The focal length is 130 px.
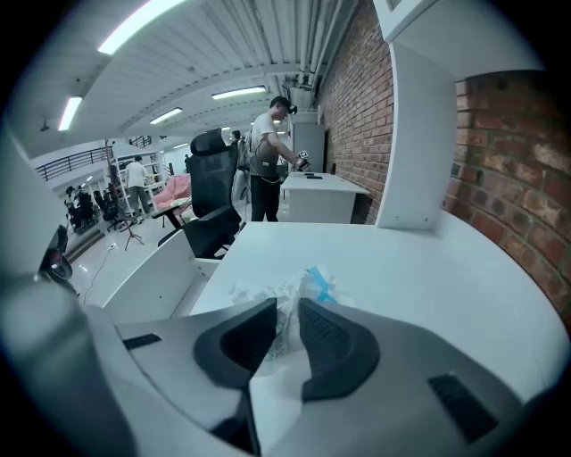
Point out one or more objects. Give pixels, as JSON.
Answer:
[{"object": "desk", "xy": [419, 269]}, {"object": "drawer", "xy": [147, 276]}]

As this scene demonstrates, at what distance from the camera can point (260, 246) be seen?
268mm

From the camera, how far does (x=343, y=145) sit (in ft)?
4.247

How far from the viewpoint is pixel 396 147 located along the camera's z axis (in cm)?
23.1

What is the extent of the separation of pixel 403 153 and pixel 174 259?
0.690 metres

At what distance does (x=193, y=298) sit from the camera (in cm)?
36.4

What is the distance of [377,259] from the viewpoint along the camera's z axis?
0.754ft

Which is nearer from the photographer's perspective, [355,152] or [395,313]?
[395,313]

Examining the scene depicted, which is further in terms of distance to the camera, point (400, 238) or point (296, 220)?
point (296, 220)

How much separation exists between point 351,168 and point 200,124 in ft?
18.378

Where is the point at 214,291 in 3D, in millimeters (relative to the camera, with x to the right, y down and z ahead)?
(-108, 88, 172)

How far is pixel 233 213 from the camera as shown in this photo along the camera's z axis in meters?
0.878

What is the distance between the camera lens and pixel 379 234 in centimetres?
30.7

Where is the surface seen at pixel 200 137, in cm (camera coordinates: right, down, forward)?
(-69.2, -73.8, 81.5)

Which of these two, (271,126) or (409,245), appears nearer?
(409,245)

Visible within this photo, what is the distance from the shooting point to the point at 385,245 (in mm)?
267

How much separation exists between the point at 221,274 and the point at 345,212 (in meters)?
0.907

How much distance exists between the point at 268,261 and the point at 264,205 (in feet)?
4.356
